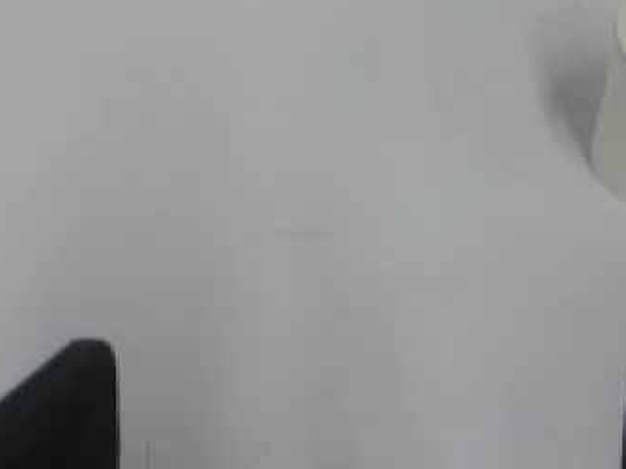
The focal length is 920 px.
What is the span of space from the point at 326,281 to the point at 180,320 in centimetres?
6.1

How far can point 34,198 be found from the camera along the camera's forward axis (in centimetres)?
41.2

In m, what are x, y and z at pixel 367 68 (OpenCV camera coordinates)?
(0.027, -0.084, 0.460)

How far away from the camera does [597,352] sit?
1.218ft

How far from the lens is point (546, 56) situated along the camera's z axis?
18.38 inches

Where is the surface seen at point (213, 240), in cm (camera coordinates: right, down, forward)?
(-4.3, 0.2, 40.1)

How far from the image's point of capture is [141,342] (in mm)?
373

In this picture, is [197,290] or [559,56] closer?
[197,290]

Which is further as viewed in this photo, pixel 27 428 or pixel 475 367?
pixel 475 367

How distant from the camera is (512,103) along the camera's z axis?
0.447m

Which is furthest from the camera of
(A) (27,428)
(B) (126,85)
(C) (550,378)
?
(B) (126,85)

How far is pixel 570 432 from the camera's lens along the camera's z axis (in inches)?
13.88

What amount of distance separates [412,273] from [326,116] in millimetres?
95

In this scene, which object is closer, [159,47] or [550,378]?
[550,378]

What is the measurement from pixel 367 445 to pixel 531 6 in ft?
0.864

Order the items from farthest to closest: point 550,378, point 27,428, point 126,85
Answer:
point 126,85 > point 550,378 > point 27,428

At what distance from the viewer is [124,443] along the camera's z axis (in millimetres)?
350

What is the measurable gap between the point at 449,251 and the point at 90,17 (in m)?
0.227

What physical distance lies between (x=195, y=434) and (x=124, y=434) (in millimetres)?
26

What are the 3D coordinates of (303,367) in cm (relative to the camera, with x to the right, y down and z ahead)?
(-0.3, 5.1, 36.8)

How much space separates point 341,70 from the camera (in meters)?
0.459

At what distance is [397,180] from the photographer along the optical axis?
42.0 centimetres
